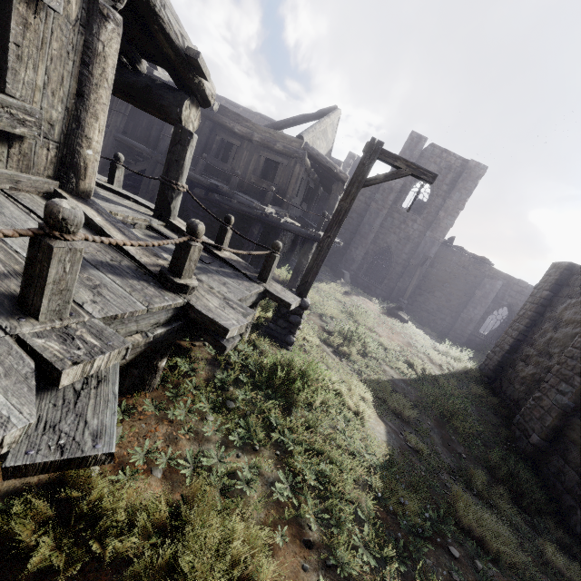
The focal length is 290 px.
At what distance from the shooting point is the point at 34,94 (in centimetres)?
306

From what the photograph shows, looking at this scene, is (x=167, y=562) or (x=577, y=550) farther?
(x=577, y=550)

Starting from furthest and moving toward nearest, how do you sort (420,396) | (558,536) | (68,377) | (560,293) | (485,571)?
(560,293), (420,396), (558,536), (485,571), (68,377)

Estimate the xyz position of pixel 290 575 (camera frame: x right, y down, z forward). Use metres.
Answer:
(0.00, 2.45, 2.50)

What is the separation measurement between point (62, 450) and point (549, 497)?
9895 millimetres

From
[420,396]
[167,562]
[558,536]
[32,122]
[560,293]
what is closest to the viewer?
[167,562]

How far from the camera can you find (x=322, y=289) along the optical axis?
620 inches

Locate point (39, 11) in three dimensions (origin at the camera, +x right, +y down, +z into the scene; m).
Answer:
(-2.36, -2.63, 2.74)

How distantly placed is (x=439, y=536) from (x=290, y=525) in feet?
7.24

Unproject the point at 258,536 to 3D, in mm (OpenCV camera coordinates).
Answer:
(-273, 2082, 2463)

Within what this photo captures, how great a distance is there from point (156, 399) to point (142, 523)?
1478 mm

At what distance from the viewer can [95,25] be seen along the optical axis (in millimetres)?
3148

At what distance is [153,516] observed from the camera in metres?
2.42

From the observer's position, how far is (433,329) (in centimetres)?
2309

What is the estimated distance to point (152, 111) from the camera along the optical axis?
5.25 metres

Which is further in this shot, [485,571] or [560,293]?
[560,293]

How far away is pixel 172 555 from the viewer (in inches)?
83.7

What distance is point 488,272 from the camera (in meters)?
21.9

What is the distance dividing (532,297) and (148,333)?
1551 cm

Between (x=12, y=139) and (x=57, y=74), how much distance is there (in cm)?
85

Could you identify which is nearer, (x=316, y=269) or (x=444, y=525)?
(x=444, y=525)

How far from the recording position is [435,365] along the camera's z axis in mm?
12172

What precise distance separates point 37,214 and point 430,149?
24.4 meters
